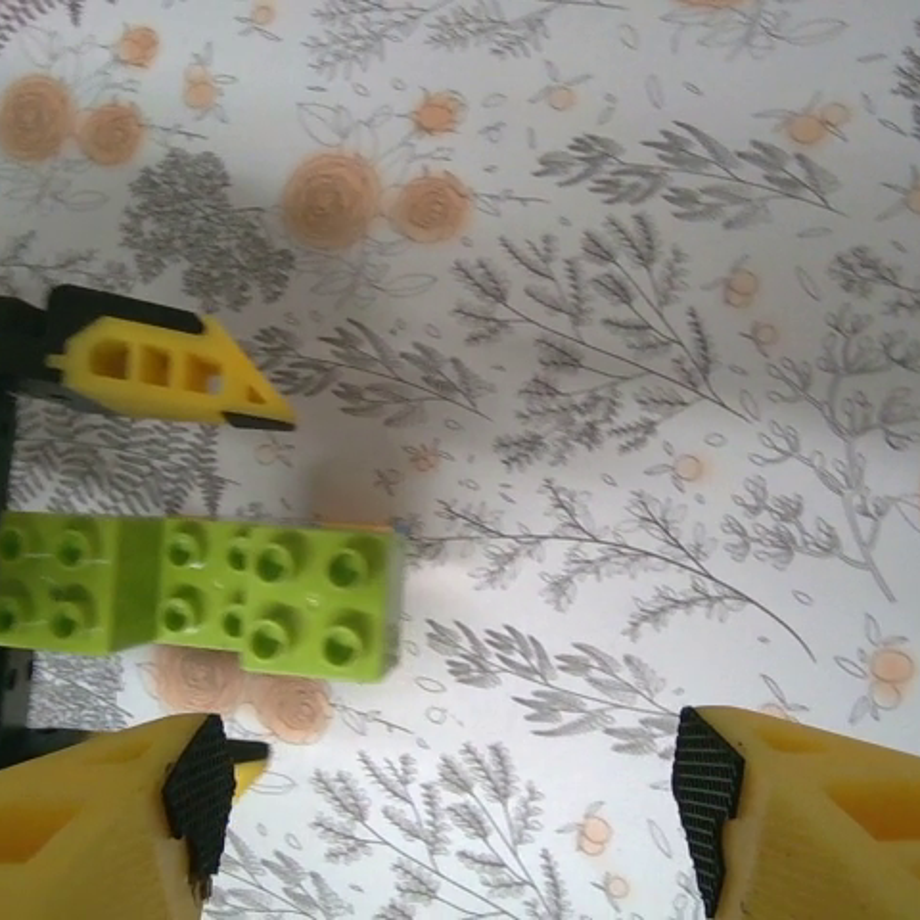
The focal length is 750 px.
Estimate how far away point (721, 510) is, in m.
0.264
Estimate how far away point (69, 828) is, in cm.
6.6
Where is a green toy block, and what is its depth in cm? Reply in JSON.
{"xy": [75, 574], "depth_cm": 17.2}
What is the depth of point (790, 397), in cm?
26.3
